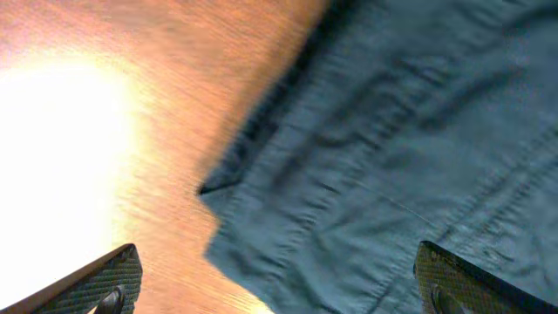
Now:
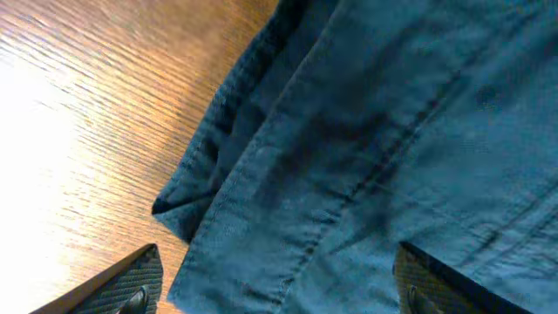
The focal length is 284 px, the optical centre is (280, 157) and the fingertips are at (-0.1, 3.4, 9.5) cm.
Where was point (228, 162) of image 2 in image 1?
[251, 160]
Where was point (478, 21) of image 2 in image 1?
[417, 75]
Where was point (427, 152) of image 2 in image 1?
[390, 160]
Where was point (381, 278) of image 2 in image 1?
[361, 257]
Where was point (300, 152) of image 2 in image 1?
[302, 155]
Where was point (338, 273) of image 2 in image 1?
[328, 248]
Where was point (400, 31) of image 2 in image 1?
[367, 79]
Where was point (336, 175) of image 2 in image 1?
[326, 173]
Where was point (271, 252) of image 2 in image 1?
[279, 226]
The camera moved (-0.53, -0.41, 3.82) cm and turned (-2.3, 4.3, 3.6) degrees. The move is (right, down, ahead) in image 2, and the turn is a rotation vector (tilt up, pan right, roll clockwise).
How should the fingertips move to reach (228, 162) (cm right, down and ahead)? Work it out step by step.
Same point in image 1: (251, 160)
Lens distortion: small
Without the rotation = (251, 160) rotated by (2.3, -4.3, -3.6) degrees = (229, 151)
Disparity in y = 151 − 162 = -11 px
Pixels from centre = 151 − 157 = -6 px
Depth = (focal length × move down − pixels from centre × move ahead) ÷ disparity = (284 × (-0.41) − (-6) × 3.82) ÷ (-11) = (-116.44 − (-22.92)) ÷ (-11) = -93.52 ÷ (-11) = 8.5 cm
Right of the camera = (x − centre x) × depth ÷ focal length = (228 − 280) × 8.5 ÷ 284 = -1.6 cm
Down from the camera = (y − centre y) × depth ÷ focal length = (162 − 157) × 8.5 ÷ 284 = 0.1 cm
Offset = (right, down, depth) − fingertips = (-1.6, 0.1, 8.5) − (-0.1, 3.4, 9.5) = (-1.5, -3.3, -1.0) cm
Would the fingertips close on that exact spot? no
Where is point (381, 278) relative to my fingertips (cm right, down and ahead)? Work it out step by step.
Same point in image 1: (361, 257)
Lens distortion: small
Without the rotation = (361, 257) rotated by (2.3, -4.3, -3.6) degrees = (343, 238)
Disparity in y = 238 − 278 = -40 px
Pixels from centre = 238 − 157 = 81 px
Depth = (focal length × move down − pixels from centre × move ahead) ÷ disparity = (284 × (-0.41) − 81 × 3.82) ÷ (-40) = (-116.44 − 309.42) ÷ (-40) = -425.86 ÷ (-40) = 10.6 cm
Right of the camera = (x − centre x) × depth ÷ focal length = (381 − 280) × 10.6 ÷ 284 = 3.8 cm
Down from the camera = (y − centre y) × depth ÷ focal length = (278 − 157) × 10.6 ÷ 284 = 4.5 cm
Offset = (right, down, depth) − fingertips = (3.8, 4.5, 10.6) − (-0.1, 3.4, 9.5) = (3.9, 1.1, 1.1) cm
Would the fingertips close on that exact spot? maybe
